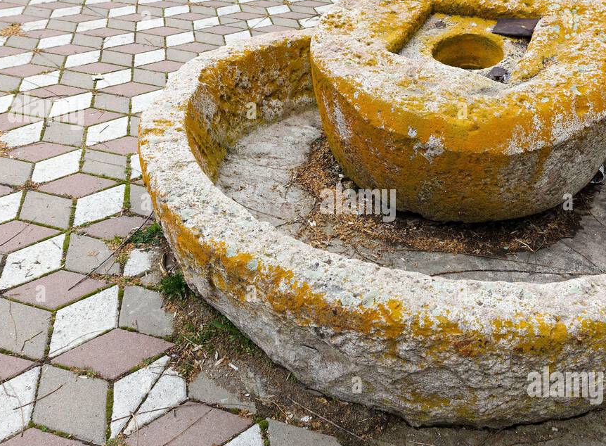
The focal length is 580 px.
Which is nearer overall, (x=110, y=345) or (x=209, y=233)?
(x=209, y=233)

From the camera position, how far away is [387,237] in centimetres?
263

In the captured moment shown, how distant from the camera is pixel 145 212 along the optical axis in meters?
3.11

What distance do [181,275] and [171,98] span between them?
2.72 feet

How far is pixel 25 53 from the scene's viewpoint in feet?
15.7

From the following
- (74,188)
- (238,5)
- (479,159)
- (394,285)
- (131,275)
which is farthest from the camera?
(238,5)

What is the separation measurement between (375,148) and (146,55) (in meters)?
3.06

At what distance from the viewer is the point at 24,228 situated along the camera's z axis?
118 inches

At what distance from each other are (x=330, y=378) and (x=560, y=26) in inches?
79.0

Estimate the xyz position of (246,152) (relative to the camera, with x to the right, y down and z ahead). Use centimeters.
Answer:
(-31, -39, 325)

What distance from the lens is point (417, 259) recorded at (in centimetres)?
253

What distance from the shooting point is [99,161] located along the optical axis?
3512 mm

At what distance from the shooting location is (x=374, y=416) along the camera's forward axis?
2044 mm

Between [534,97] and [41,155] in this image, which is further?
[41,155]

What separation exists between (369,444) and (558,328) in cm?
78

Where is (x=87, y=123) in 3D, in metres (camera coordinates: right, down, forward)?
(-1.38, -0.64, 3.90)

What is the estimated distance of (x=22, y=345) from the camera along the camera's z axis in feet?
7.84

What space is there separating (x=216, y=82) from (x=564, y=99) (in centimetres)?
173

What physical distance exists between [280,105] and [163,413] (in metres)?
2.00

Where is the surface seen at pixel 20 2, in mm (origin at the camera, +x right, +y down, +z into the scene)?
(-2664, -2088, 5796)

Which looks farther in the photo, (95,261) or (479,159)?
(95,261)

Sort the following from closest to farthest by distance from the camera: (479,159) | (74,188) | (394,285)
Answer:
(394,285) < (479,159) < (74,188)

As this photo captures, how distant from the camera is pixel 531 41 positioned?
264 cm
